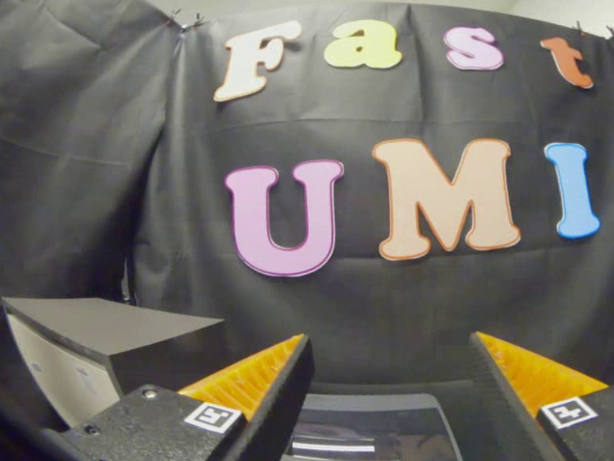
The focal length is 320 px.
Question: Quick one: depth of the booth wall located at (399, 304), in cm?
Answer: The depth is 64.9 cm.

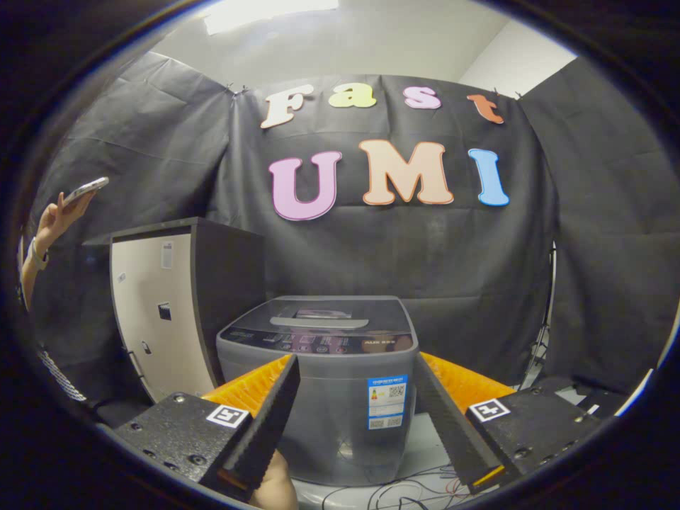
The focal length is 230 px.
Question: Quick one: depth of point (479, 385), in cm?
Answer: The depth is 8.3 cm.

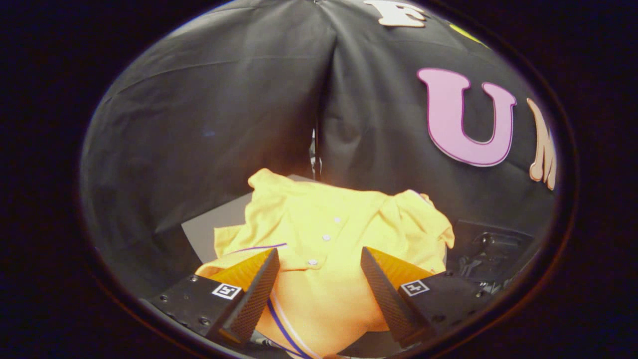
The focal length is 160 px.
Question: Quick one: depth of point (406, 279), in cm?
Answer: The depth is 7.9 cm.

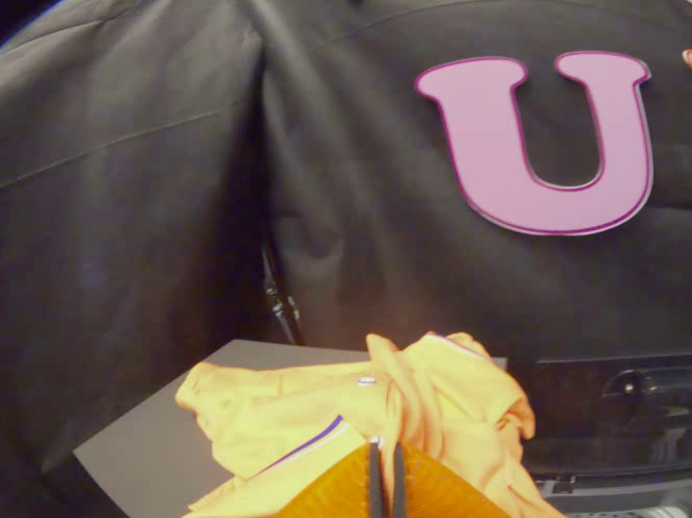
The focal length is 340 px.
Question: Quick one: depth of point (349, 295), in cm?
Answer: The depth is 55.4 cm.

